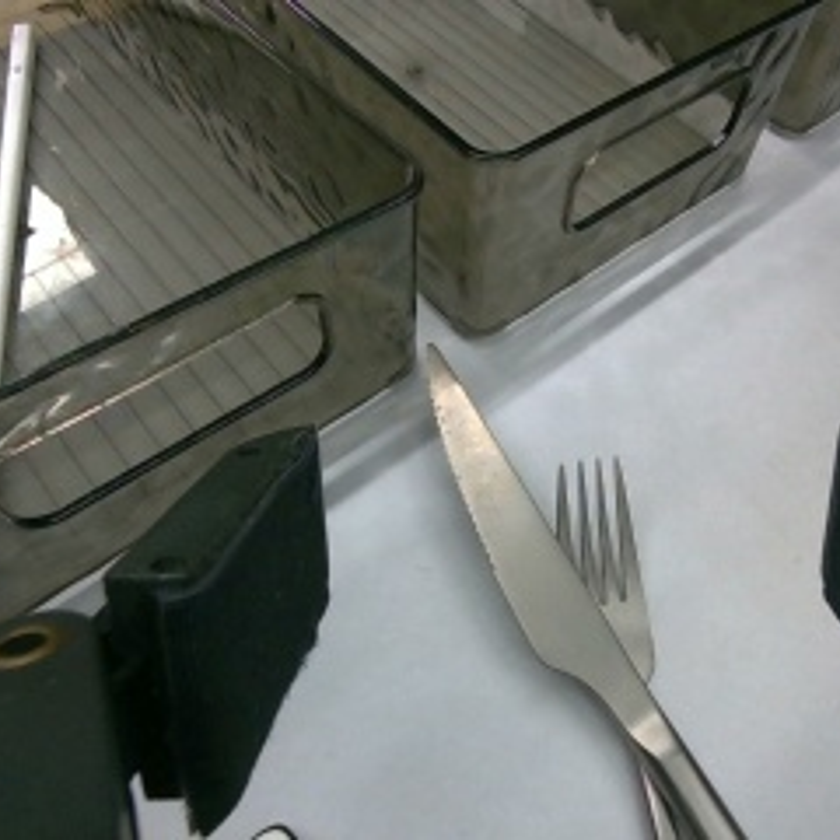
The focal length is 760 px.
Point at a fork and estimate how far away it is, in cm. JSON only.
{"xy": [603, 554], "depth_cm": 21.9}
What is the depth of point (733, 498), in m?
0.23
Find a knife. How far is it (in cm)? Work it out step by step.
Location: (561, 621)
Opposite edges: (522, 629), (587, 589)
Size in pixels = sqrt((587 - 522)^2 + (629 - 589)^2) = 76 px
Physical size ≈ 2.0 cm
Depth = focal length * physical size / size in pixels = 760 * 2.0 / 76 = 20.0 cm
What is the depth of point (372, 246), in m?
0.18
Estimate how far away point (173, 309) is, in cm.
15.6
